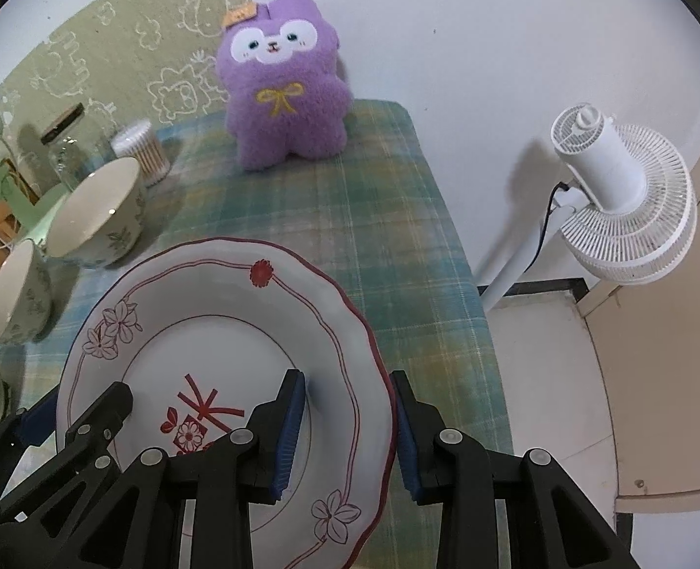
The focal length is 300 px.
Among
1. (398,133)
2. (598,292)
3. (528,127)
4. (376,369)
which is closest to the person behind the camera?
(376,369)

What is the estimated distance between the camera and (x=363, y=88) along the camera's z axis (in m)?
0.364

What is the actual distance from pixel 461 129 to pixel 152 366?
514mm

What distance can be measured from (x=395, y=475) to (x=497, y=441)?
70mm

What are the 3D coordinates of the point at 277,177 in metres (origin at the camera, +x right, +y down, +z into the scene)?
(-0.072, -0.109, 0.284)

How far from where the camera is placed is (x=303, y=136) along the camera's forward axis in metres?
0.269

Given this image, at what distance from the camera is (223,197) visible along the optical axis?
27.4 cm

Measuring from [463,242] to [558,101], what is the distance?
419mm

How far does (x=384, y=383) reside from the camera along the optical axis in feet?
0.325

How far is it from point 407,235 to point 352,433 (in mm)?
178

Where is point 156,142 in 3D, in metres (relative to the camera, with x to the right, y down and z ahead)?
(-0.227, -0.173, 0.275)

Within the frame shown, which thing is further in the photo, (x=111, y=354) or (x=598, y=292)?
(x=598, y=292)

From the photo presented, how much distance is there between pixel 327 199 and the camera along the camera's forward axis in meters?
0.264

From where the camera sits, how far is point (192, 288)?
0.456 feet

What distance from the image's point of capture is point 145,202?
0.738 feet

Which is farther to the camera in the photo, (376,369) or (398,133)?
(398,133)

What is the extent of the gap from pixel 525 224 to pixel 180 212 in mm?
728

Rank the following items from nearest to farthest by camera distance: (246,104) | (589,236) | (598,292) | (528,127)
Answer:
(246,104)
(589,236)
(528,127)
(598,292)

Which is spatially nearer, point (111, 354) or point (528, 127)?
point (111, 354)

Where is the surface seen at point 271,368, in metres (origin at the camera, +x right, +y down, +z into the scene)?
(-0.036, 0.038, 0.129)

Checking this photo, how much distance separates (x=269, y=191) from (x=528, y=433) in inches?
39.18

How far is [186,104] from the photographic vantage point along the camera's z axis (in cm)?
33.6

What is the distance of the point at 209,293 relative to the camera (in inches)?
5.51
